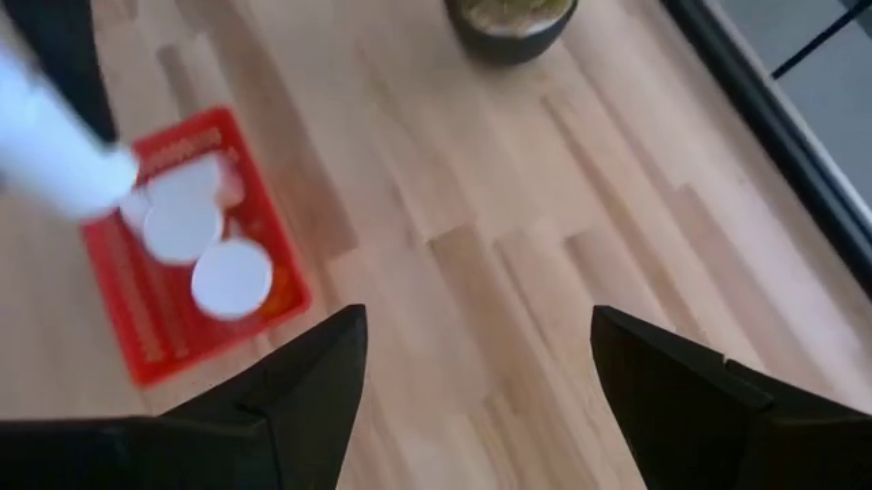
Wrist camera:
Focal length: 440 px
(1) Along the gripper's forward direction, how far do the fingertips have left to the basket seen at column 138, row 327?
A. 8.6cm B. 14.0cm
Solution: B
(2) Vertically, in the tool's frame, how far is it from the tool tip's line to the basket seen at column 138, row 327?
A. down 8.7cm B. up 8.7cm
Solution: A
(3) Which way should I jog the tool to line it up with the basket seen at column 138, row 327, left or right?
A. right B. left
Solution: B
